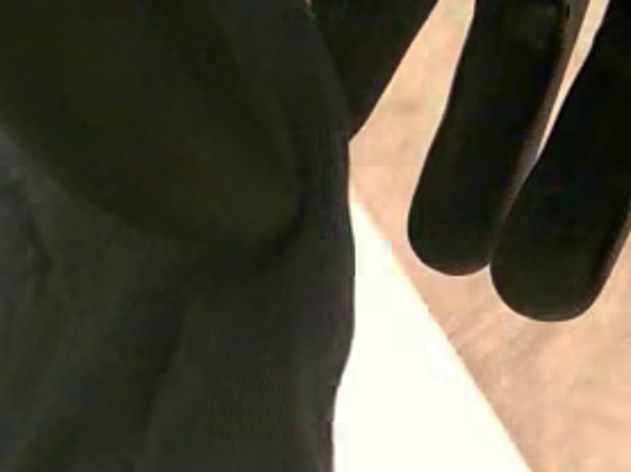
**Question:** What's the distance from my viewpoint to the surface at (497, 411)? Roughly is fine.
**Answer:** 766 mm

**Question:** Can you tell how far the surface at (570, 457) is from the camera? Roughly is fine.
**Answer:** 718 mm

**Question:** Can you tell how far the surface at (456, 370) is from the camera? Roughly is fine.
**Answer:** 783 mm

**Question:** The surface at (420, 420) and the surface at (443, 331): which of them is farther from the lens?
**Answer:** the surface at (443, 331)

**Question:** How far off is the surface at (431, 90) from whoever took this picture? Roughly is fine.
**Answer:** 841 mm

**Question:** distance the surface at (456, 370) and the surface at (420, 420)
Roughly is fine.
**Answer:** 99 mm

